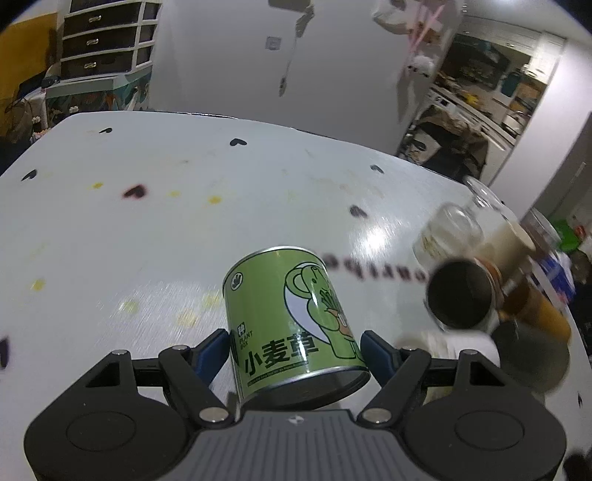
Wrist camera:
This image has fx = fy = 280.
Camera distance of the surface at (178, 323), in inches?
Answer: 7.9
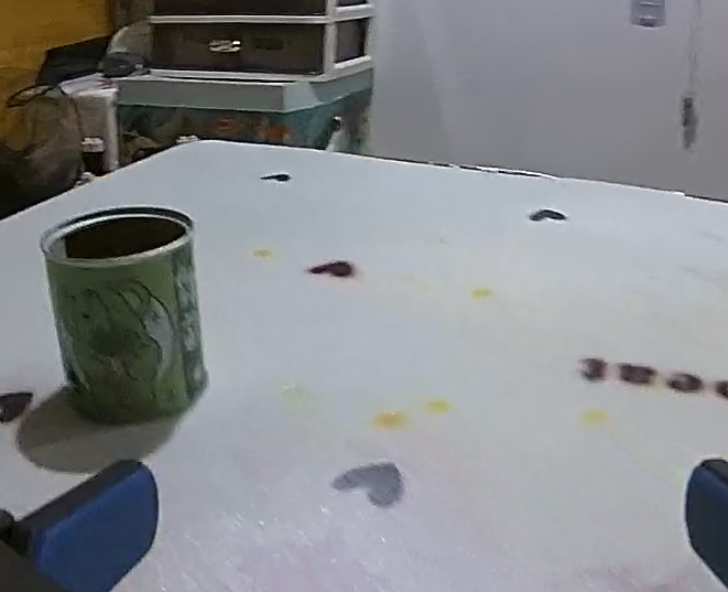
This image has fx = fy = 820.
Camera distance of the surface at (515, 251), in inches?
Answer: 22.0
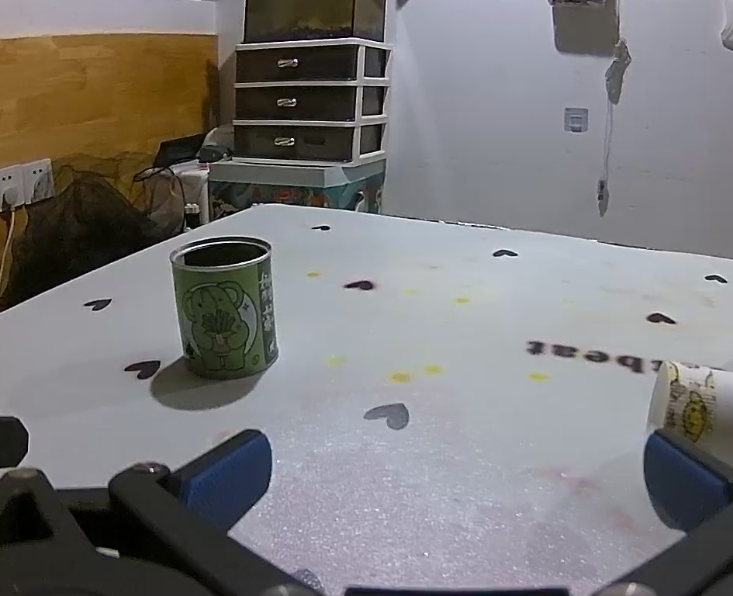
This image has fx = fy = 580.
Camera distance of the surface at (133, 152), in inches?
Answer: 51.9
